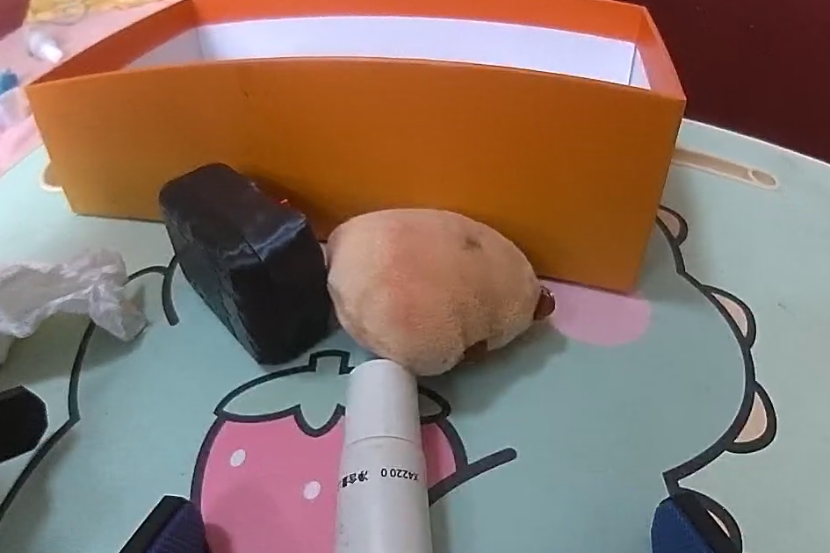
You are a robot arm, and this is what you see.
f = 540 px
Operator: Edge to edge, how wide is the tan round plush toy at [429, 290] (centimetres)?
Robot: That'd be about 4.9 cm.
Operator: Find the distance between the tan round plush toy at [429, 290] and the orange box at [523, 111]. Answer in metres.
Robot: Around 0.052 m.
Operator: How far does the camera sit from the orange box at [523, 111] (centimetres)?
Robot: About 12.7 cm.
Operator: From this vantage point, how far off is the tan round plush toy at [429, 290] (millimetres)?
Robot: Roughly 124 mm.
